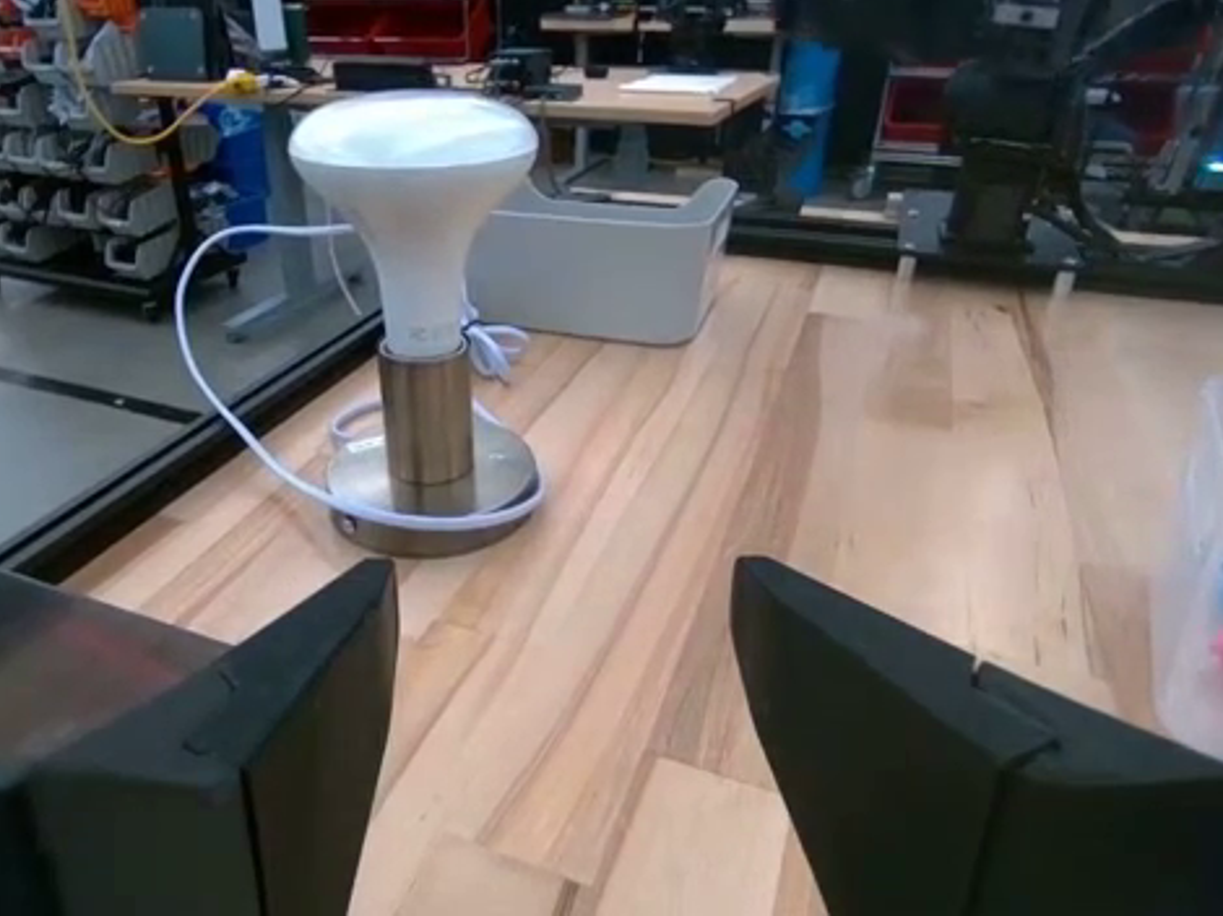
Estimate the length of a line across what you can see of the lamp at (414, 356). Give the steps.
Real size ≈ 18.6 cm
Opposite edges: (413, 92), (416, 555)
Size in the image = √((416 - 413)² + (555 - 92)²) = 463 px
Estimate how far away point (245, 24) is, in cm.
270.1
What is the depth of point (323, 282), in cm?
324.0
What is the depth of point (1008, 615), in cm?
32.3
